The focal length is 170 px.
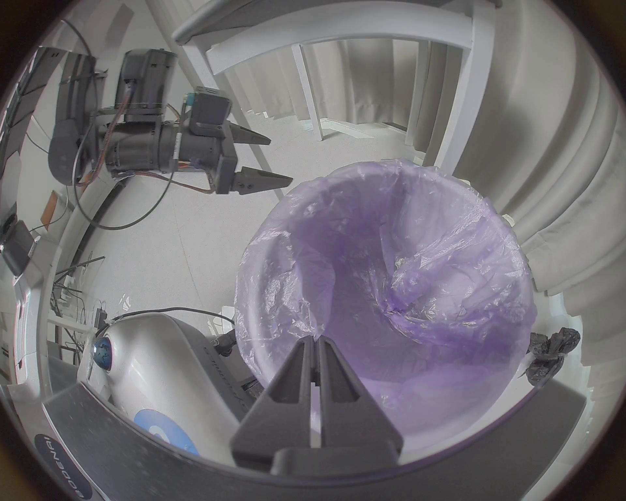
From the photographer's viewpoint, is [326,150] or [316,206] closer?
[316,206]

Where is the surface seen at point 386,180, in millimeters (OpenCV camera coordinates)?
(67, -64, 139)

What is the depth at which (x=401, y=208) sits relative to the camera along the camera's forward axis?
159 millimetres

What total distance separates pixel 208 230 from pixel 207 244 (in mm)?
56

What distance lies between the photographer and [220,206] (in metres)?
0.551

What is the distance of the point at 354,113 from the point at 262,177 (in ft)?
1.904

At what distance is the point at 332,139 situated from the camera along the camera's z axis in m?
0.575

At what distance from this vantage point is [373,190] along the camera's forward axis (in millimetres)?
146

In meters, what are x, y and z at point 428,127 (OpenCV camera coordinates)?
(0.324, -0.346, 0.349)

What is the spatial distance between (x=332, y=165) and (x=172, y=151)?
0.470 metres

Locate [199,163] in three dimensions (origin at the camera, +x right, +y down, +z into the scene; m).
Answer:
(-0.121, -0.093, 0.148)

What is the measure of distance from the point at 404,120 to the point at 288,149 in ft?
1.481

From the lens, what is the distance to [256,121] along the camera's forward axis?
0.827m

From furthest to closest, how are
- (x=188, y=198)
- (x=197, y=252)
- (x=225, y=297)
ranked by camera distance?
(x=188, y=198) > (x=197, y=252) > (x=225, y=297)

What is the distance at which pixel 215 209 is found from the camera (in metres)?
0.551

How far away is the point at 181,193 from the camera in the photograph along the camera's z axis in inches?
26.79

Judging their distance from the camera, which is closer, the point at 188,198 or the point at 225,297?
the point at 225,297

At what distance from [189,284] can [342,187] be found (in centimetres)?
52.2

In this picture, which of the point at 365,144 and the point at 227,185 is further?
the point at 365,144

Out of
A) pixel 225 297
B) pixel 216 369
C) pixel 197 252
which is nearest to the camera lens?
pixel 216 369

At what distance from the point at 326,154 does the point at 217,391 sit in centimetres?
64.8

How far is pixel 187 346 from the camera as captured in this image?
15.1 cm

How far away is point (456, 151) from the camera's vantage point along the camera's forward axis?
0.522 feet
